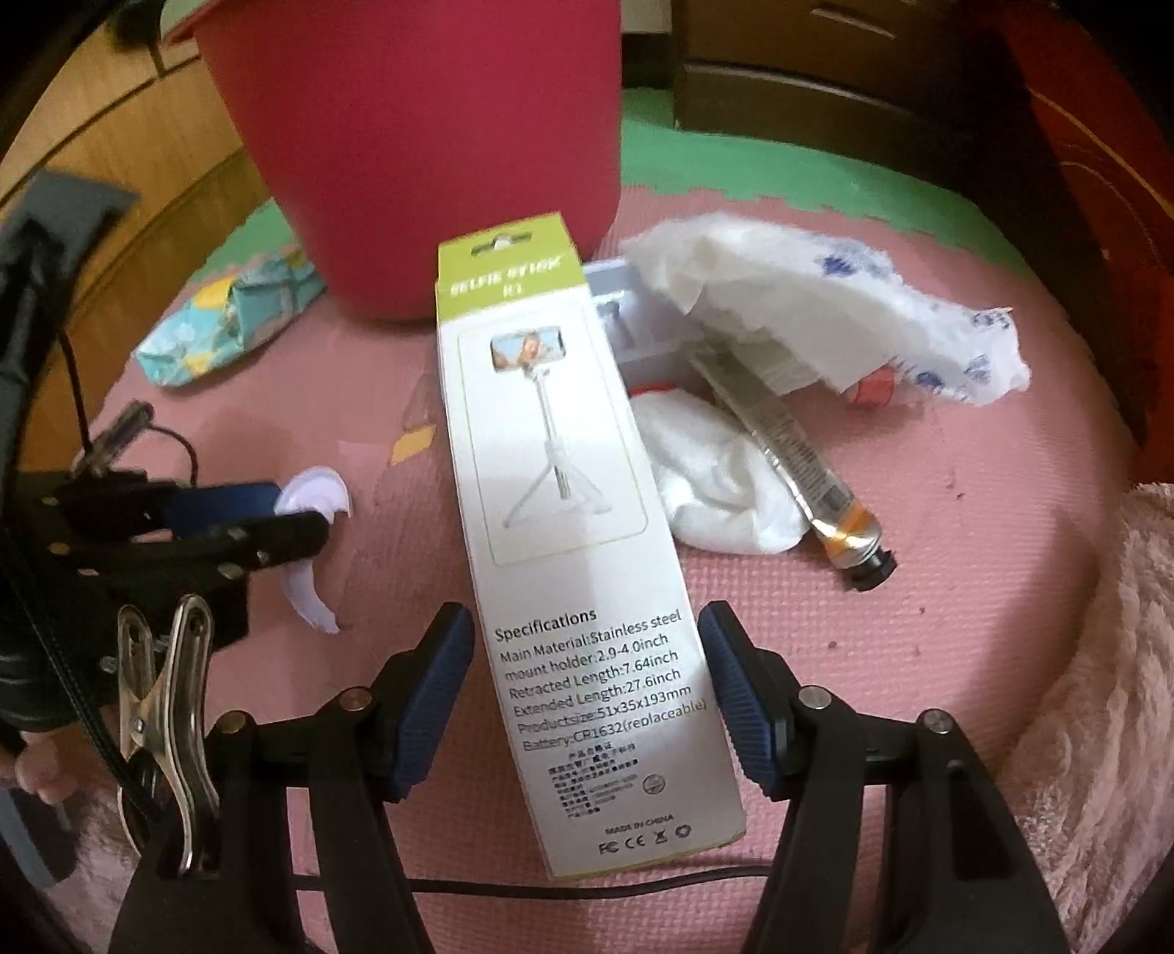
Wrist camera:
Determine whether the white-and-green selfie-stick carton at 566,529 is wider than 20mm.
Yes
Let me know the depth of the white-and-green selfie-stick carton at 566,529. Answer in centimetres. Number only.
10.8
